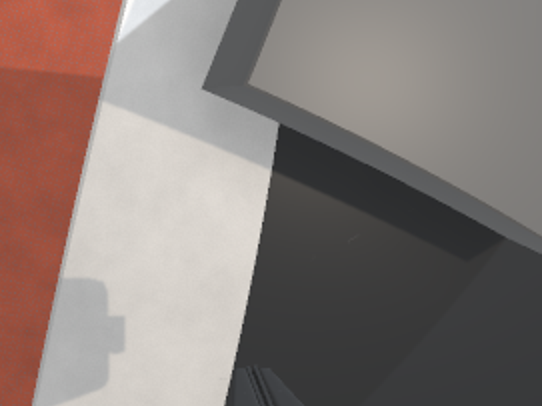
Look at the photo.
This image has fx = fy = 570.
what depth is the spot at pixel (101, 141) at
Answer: ~22.4cm.
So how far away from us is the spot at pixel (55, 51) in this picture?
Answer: ~76.8cm.
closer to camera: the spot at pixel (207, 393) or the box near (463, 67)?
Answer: The box near (463, 67).
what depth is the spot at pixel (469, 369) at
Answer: ~28.7cm.
